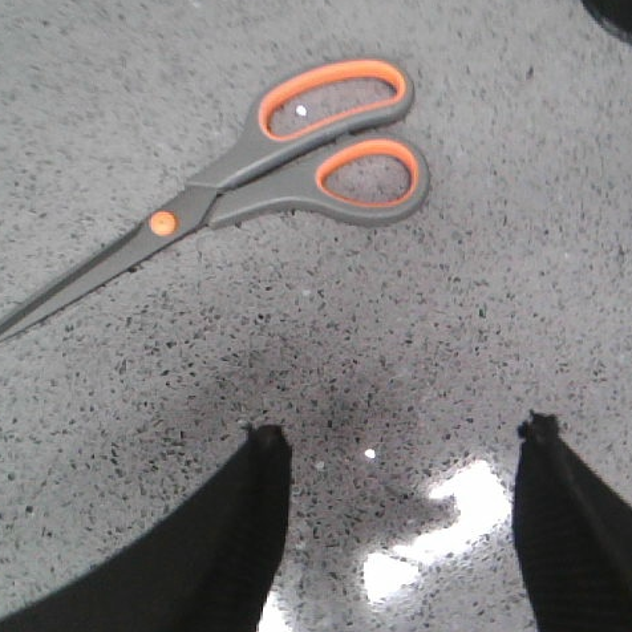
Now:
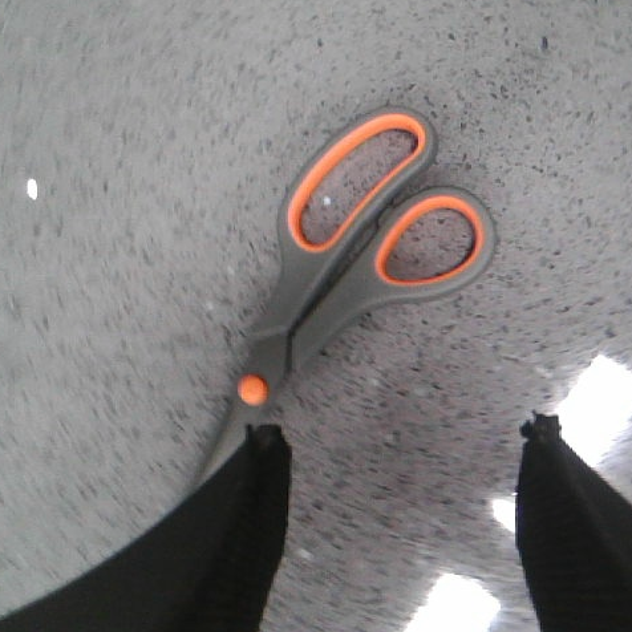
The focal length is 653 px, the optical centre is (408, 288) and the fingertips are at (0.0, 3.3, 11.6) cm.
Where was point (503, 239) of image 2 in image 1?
[431, 204]
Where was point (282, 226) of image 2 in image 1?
[253, 111]
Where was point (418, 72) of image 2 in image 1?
[422, 48]
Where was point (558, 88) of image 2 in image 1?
[526, 109]
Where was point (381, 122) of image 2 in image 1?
[373, 68]
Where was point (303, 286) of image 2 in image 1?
[248, 163]
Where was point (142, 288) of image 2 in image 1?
[111, 107]
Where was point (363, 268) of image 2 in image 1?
[305, 169]
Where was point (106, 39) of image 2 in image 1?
out of view
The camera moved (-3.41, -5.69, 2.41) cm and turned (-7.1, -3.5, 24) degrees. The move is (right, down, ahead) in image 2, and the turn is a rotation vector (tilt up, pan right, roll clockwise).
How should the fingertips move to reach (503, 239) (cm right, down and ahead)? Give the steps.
Match in image 1: (431, 204)
Lens distortion: small
Without the rotation = (431, 204) rotated by (7.1, 3.5, -24) degrees = (417, 111)
Disparity in y = 111 − 239 = -128 px
Pixels from centre = 111 − 288 = -177 px
Depth = (focal length × move down − pixels from centre × move ahead) / disparity = (653 × (-5.69) − (-177) × 2.41) / (-128) = (-3715.57 − (-426.57)) / (-128) = -3289 / (-128) = 25.7 cm
Right of the camera = (x − centre x) × depth / focal length = (503 − 408) × 25.7 / 653 = 3.7 cm
Down from the camera = (y − centre y) × depth / focal length = (239 − 288) × 25.7 / 653 = -1.9 cm
From the fingertips = (right, down, depth) − fingertips = (3.7, -1.9, 25.7) − (0.0, 3.3, 11.6) = (3.7, -5.2, 14.1) cm
Would the fingertips close on that exact spot? no
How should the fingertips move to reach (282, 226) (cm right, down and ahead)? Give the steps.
Match in image 1: (253, 111)
Lens distortion: small
Without the rotation = (253, 111) rotated by (7.1, 3.5, -24) degrees = (213, 100)
Disparity in y = 100 − 226 = -126 px
Pixels from centre = 100 − 288 = -188 px
Depth = (focal length × move down − pixels from centre × move ahead) / disparity = (653 × (-5.69) − (-188) × 2.41) / (-126) = (-3715.57 − (-453.08)) / (-126) = -3262.49 / (-126) = 25.9 cm
Right of the camera = (x − centre x) × depth / focal length = (282 − 408) × 25.9 / 653 = -5.0 cm
Down from the camera = (y − centre y) × depth / focal length = (226 − 288) × 25.9 / 653 = -2.5 cm
From the fingertips = (right, down, depth) − fingertips = (-5.0, -2.5, 25.9) − (0.0, 3.3, 11.6) = (-5.0, -5.8, 14.3) cm
Would the fingertips close on that exact spot? no
